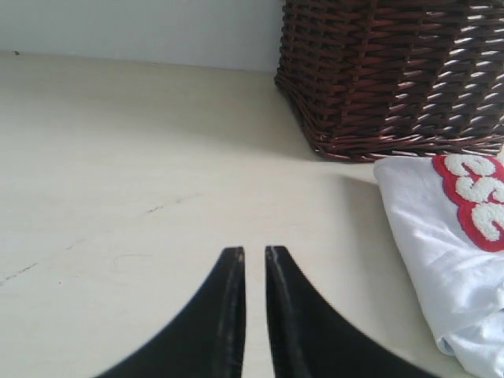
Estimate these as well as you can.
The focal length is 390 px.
sideways offset of the T-shirt at (456,261) from fingertips: 16.7 centimeters right
the T-shirt at (456,261) forward separation from the fingertips along the gripper's axis: 17.4 centimeters
